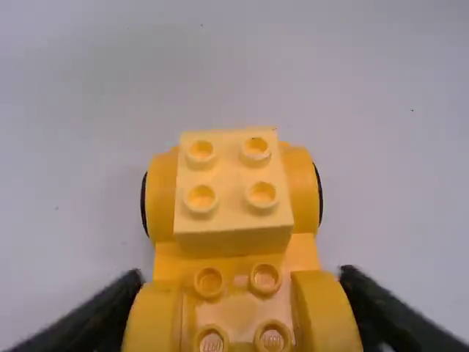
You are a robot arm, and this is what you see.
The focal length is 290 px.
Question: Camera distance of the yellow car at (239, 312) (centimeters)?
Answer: 8 cm

